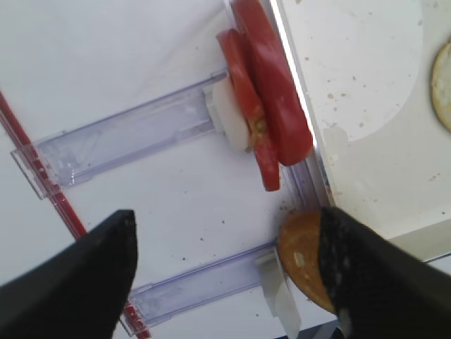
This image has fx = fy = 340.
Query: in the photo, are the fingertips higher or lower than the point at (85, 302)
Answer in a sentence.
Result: The fingertips are higher in the photo.
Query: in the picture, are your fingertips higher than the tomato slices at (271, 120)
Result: No.
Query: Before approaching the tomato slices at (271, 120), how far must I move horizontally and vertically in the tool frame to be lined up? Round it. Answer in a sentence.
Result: The sideways and vertical offset from the gripper's axis to the tomato slices at (271, 120) is 0.02 meters to the right and 0.02 meters up.
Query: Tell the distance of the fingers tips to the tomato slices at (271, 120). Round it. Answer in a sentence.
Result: The gap between the jaw tips and the tomato slices at (271, 120) is about 0.07 meters.
